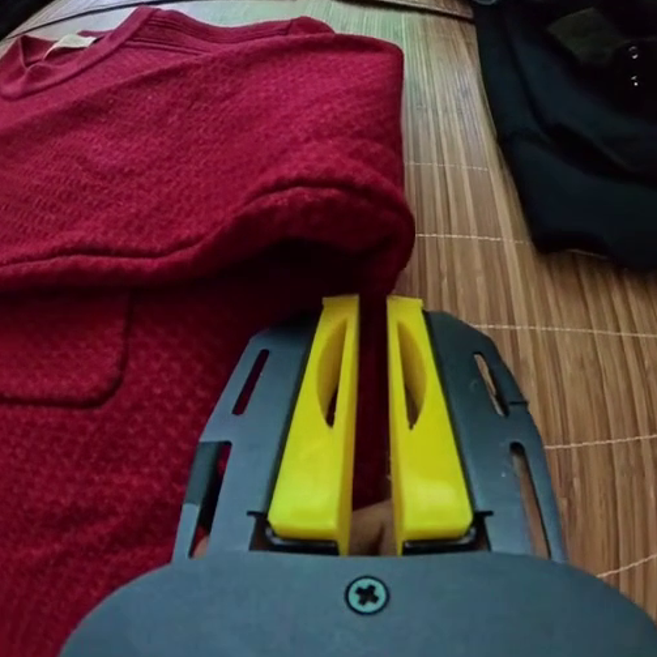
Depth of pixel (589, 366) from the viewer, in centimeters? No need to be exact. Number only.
17
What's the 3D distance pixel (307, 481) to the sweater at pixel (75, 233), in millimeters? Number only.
191
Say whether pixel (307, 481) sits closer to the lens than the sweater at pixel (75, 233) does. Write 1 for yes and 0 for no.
1
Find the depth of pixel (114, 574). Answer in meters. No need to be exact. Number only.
0.12
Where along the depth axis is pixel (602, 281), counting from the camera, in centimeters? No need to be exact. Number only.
19
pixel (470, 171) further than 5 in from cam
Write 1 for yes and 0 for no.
1
